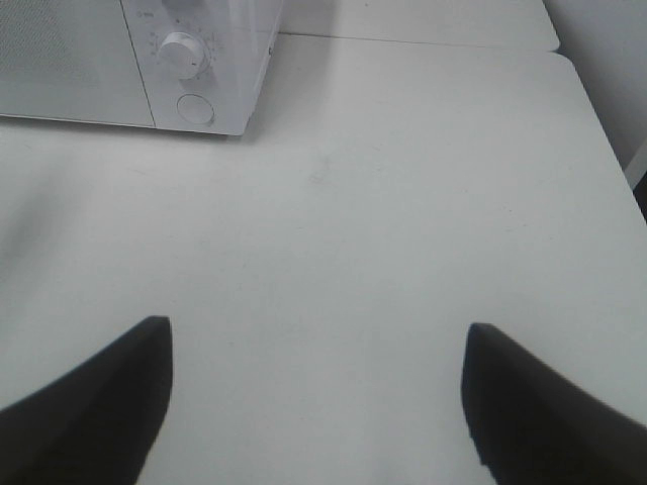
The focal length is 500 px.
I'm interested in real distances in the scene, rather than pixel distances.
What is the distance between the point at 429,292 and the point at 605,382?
0.137 meters

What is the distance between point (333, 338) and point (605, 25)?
1.849 feet

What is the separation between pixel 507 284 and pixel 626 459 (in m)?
0.370

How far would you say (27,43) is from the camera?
0.465 metres

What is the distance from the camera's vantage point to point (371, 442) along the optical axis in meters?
0.333

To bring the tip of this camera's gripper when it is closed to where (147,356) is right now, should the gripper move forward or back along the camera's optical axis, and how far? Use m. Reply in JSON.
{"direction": "back", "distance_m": 0.021}

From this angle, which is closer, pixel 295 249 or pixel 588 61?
pixel 295 249

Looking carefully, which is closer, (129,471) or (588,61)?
(129,471)

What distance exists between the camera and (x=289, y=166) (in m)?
0.514

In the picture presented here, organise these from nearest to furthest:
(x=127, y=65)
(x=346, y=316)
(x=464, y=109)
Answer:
1. (x=346, y=316)
2. (x=127, y=65)
3. (x=464, y=109)

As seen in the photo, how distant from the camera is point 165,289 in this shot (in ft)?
1.349

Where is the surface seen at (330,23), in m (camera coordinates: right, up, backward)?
(0.009, 0.281, -0.710)

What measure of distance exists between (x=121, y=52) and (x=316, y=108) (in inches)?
8.35

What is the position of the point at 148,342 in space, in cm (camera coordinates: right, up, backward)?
(-3.5, -2.3, -10.0)

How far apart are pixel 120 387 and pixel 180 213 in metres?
0.393

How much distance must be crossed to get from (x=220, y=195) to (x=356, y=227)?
134 millimetres

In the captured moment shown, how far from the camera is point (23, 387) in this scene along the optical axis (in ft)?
1.169

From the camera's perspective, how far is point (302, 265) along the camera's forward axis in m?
0.430

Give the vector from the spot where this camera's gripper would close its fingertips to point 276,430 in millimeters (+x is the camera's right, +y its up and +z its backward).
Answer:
(-31, -106, -217)

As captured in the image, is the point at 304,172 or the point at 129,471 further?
the point at 304,172

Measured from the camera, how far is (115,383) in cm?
8.6

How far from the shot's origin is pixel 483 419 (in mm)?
110

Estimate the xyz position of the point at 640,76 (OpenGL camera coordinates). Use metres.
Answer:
(0.370, 0.173, -0.596)

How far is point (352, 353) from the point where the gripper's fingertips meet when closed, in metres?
0.264

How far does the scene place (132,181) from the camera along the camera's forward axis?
0.494 m

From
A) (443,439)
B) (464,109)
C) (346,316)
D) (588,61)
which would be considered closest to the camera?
(443,439)

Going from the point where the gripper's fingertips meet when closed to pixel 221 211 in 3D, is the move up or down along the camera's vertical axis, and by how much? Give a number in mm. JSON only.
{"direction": "up", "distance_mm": 43}
